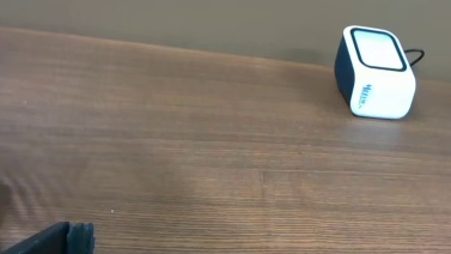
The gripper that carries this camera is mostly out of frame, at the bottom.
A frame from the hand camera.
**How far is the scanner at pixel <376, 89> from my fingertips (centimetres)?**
44.0

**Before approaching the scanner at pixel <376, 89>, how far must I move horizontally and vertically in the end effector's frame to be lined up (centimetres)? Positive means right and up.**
(13.2, -13.4)

